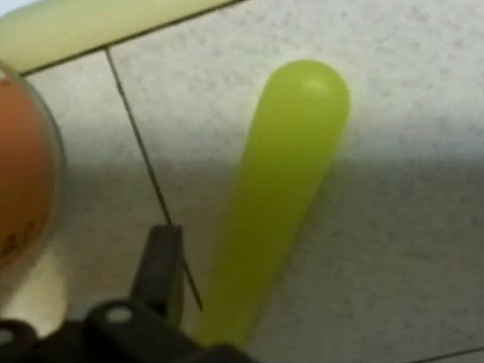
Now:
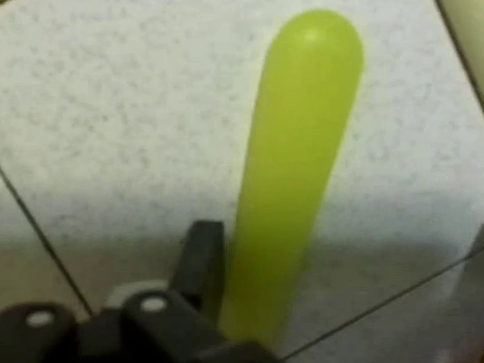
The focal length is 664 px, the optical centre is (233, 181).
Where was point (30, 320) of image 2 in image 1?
on the gripper
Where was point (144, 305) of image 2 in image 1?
on the gripper
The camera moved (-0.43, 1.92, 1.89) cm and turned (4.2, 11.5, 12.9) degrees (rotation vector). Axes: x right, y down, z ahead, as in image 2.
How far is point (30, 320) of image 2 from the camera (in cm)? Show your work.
Match in image 1: it moves with the camera, so can't triangulate
Estimated depth: about 11.0 cm
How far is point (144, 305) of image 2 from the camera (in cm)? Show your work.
Match in image 1: it moves with the camera, so can't triangulate
Estimated depth: about 11.7 cm
